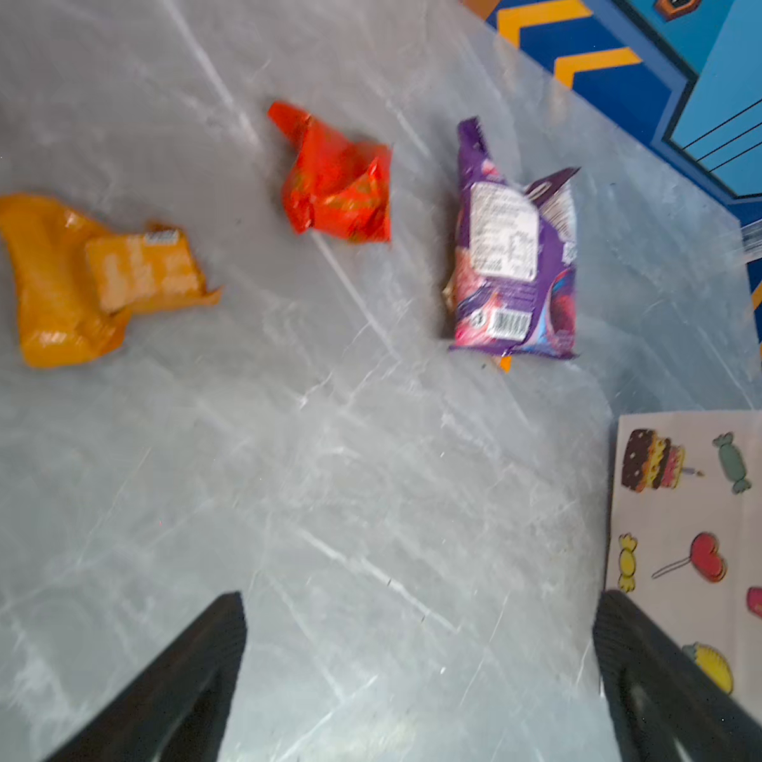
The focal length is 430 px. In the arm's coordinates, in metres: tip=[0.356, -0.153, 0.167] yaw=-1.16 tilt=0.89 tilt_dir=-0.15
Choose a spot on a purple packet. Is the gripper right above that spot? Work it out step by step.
Purple packet: at (508, 264)
Spot straight below the gripper: (252, 547)
Gap right in the image ≈ 0.142 m
Gap up in the image ≈ 0.166 m
Image right, in the arm's axes = (cos(yaw), sin(yaw)) = (cos(-1.16), sin(-1.16)) = (0.399, -0.917)
Image up, in the arm's axes = (-sin(yaw), cos(yaw)) = (0.917, 0.399)
Move = gap right × image right + gap up × image up = 0.142 × (0.399, -0.917) + 0.166 × (0.917, 0.399) = (0.209, -0.064) m
Goal = tip + move = (0.356, -0.153) + (0.209, -0.064) = (0.565, -0.217) m
Length of the move = √(0.209² + (-0.064)²) = 0.219 m
Lined up (within 0.02 m)? 0.219 ≥ 0.02, so no
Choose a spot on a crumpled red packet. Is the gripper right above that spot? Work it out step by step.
Crumpled red packet: at (340, 181)
Spot straight below the gripper: (252, 547)
Gap right in the image ≈ 0.024 m
Gap up in the image ≈ 0.189 m
Image right, in the arm's axes = (cos(yaw), sin(yaw)) = (cos(-1.16), sin(-1.16)) = (0.399, -0.917)
Image up, in the arm's axes = (-sin(yaw), cos(yaw)) = (0.917, 0.399)
Move = gap right × image right + gap up × image up = 0.024 × (0.399, -0.917) + 0.189 × (0.917, 0.399) = (0.183, 0.053) m
Goal = tip + move = (0.356, -0.153) + (0.183, 0.053) = (0.539, -0.100) m
Length of the move = √(0.183² + 0.053²) = 0.191 m
Lined up (within 0.02 m)? 0.191 ≥ 0.02, so no
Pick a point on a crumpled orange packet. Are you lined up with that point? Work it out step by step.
Crumpled orange packet: at (92, 277)
Spot straight below the gripper: (252, 547)
Gap right in the image ≈ -0.081 m
Gap up in the image ≈ 0.112 m
Image right, in the arm's axes = (cos(yaw), sin(yaw)) = (cos(-1.16), sin(-1.16)) = (0.399, -0.917)
Image up, in the arm's axes = (-sin(yaw), cos(yaw)) = (0.917, 0.399)
Move = gap right × image right + gap up × image up = -0.081 × (0.399, -0.917) + 0.112 × (0.917, 0.399) = (0.070, 0.119) m
Goal = tip + move = (0.356, -0.153) + (0.070, 0.119) = (0.426, -0.034) m
Length of the move = √(0.070² + 0.119²) = 0.138 m
Lined up (within 0.02 m)? 0.138 ≥ 0.02, so no
